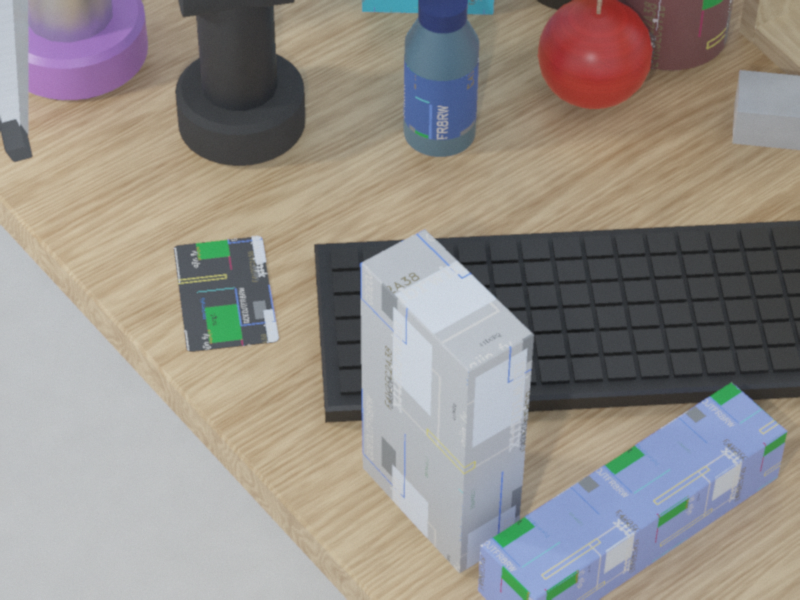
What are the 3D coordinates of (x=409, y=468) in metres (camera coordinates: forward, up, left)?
(1.199, -0.090, -0.005)

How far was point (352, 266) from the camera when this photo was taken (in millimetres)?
1335

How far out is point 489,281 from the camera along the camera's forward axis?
52.41 inches

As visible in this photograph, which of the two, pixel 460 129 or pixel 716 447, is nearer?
pixel 716 447

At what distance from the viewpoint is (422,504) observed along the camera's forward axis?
3.959 ft

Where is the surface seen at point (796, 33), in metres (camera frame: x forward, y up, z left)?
(1.480, 0.175, -0.260)

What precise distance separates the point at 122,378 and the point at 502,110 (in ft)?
3.533

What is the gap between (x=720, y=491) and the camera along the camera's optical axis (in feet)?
3.978

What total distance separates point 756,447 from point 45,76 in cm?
52.3

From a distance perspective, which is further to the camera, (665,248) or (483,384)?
(665,248)

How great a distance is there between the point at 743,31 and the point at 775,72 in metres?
0.041

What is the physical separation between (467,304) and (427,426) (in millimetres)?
78

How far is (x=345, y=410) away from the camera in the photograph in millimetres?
1268

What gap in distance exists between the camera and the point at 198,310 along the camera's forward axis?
1.332m

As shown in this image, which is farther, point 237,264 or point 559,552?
point 237,264

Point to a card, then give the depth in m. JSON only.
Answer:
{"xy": [225, 294], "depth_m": 1.341}

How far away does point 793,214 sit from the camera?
1.389 meters

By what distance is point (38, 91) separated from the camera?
1448 mm
